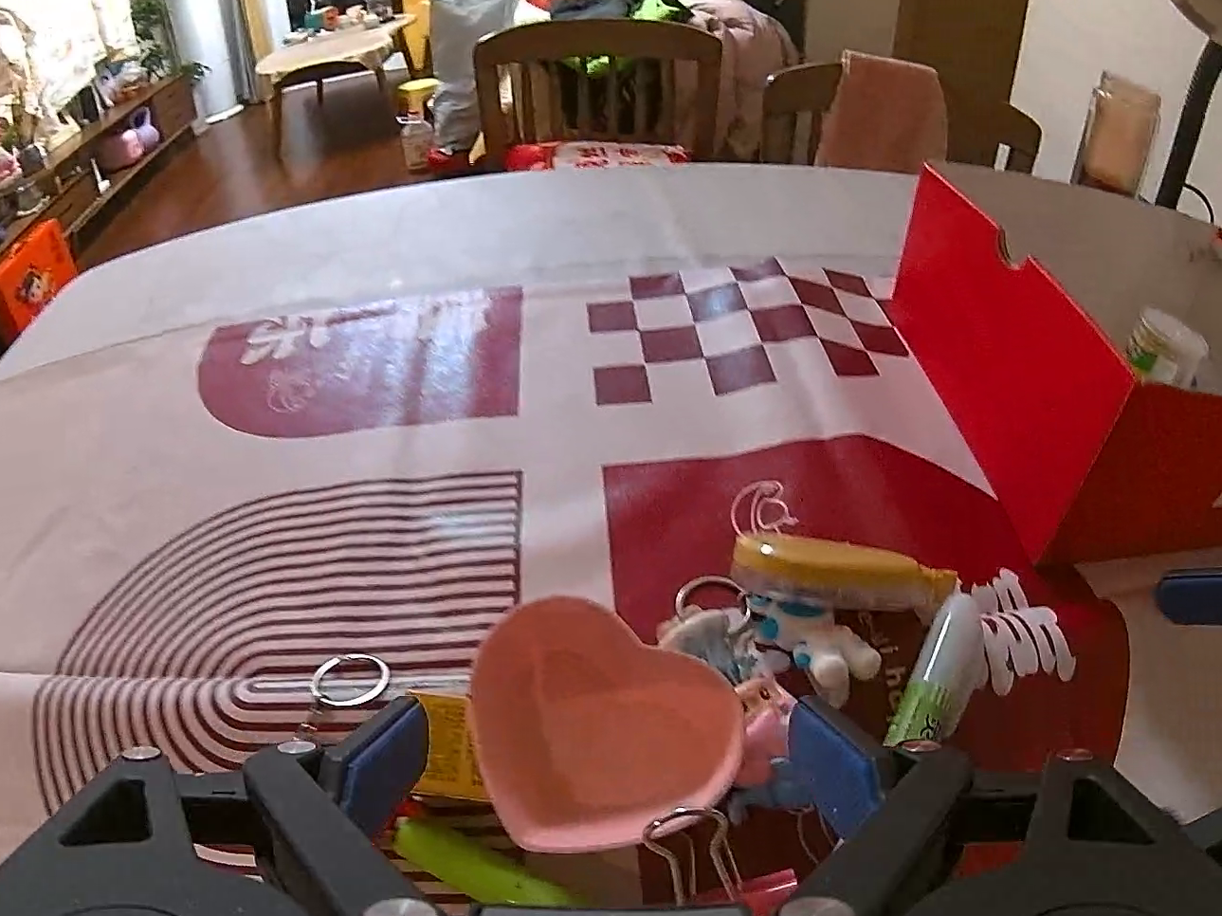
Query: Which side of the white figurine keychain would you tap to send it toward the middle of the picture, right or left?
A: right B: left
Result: A
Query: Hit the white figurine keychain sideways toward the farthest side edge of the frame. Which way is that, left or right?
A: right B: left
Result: B
